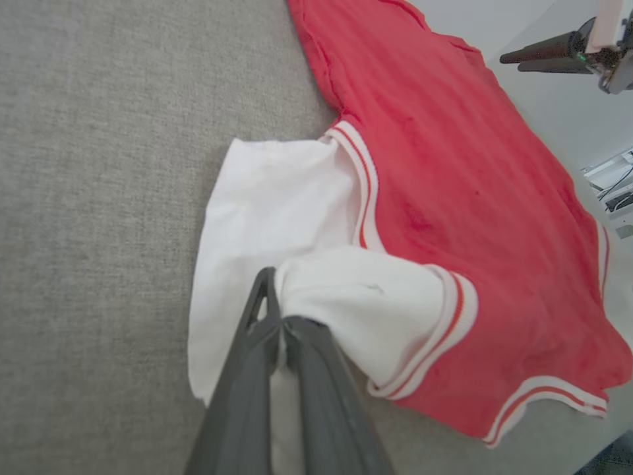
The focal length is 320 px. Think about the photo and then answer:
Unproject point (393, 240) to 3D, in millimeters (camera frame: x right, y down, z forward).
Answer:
(37, 1, 165)

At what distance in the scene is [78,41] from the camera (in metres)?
0.114

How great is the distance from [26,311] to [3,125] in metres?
0.061

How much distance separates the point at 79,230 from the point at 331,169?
0.104 m

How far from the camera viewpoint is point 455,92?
0.860 feet

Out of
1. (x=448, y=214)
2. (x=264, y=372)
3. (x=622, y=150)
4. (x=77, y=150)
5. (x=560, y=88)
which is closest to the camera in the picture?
(x=264, y=372)

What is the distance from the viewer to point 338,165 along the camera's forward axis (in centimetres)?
15.5

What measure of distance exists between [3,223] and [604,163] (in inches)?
70.77

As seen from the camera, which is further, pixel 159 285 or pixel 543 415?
pixel 543 415

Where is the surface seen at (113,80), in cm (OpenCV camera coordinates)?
(-7.8, -6.1, 11.6)

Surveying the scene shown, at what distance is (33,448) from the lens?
7.6 centimetres

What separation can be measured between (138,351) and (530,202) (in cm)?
30.7

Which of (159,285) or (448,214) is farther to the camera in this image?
(448,214)

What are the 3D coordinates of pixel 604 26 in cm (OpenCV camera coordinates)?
(24.7, -18.0, 28.4)

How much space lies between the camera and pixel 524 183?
11.65 inches

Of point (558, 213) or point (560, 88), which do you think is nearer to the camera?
point (558, 213)

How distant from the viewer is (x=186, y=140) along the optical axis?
4.87 inches

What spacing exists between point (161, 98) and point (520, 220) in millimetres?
257

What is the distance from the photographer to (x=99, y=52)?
0.117 metres

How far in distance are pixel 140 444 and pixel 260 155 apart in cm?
10.7

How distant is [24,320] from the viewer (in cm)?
8.1

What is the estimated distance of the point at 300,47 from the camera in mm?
186

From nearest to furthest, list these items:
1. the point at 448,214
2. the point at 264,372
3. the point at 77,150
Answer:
the point at 264,372 < the point at 77,150 < the point at 448,214
